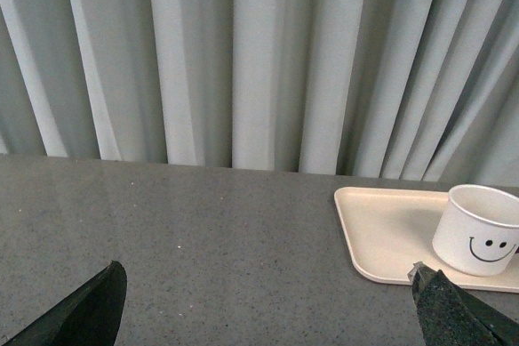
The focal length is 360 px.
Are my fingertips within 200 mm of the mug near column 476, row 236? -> no
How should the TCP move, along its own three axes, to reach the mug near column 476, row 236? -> right 270 mm; down 167 mm; forward 250 mm
